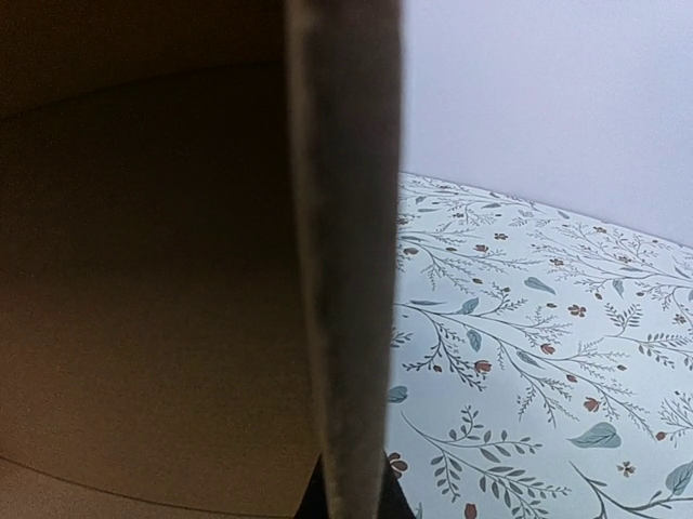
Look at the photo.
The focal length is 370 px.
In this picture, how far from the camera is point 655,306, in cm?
Measured from the camera, point 655,306 is 25.0 cm away.
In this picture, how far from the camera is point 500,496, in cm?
Measured from the camera, point 500,496 is 14.4 cm away.
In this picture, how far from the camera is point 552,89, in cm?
Measured from the camera, point 552,89 is 39.5 cm away.
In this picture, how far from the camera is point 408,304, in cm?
Measured from the camera, point 408,304 is 29.1 cm away.
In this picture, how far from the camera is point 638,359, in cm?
Measured from the camera, point 638,359 is 20.4 cm away.
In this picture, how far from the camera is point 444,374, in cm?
Measured from the camera, point 444,374 is 22.3 cm away.
